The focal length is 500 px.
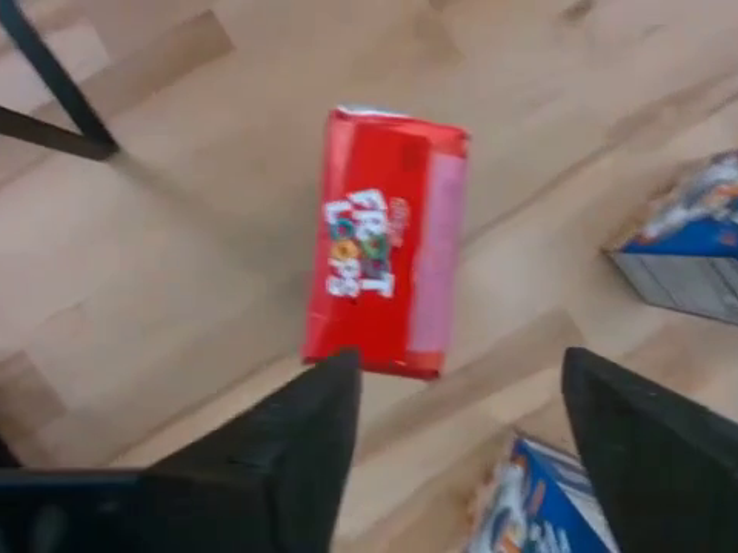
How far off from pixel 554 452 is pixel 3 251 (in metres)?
0.297

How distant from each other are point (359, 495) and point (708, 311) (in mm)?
197

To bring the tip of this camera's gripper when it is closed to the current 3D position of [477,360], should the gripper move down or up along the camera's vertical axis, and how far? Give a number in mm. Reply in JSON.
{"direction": "down", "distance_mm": 25}

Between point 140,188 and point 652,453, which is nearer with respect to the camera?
point 652,453

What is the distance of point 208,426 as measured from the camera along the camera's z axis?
0.268m

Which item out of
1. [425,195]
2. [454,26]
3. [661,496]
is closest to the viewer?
[661,496]

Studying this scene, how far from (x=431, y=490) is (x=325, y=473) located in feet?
0.703

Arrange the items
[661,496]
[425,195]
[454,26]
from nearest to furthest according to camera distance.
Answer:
1. [661,496]
2. [425,195]
3. [454,26]

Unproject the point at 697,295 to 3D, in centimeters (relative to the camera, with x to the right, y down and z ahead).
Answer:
(13.8, 0.8, 19.7)

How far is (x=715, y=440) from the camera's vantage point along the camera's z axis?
6.1cm

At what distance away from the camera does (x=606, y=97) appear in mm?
257

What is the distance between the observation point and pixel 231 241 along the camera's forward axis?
26.1 centimetres

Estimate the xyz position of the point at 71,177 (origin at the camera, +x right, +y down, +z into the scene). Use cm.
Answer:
(-14.5, -4.8, 25.8)

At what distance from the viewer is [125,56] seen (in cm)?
25.4

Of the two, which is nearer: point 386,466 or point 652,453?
point 652,453

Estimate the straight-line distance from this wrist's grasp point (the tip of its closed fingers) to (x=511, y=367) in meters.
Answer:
0.172

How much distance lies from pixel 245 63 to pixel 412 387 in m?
0.187

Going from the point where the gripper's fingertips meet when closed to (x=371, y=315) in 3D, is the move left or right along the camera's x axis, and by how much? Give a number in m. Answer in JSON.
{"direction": "left", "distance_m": 0.020}

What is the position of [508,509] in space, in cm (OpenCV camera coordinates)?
(6.6, 11.0, 22.8)

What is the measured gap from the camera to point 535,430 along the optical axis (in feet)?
0.889

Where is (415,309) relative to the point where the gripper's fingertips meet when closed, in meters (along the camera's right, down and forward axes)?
(-0.008, -0.011, 0.030)

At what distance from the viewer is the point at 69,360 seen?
265 mm

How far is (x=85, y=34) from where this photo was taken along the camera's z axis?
253 millimetres

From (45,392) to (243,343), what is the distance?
0.332 ft

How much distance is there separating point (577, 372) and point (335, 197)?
0.257 feet

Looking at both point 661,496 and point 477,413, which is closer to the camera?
point 661,496

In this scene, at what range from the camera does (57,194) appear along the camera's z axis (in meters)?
0.258
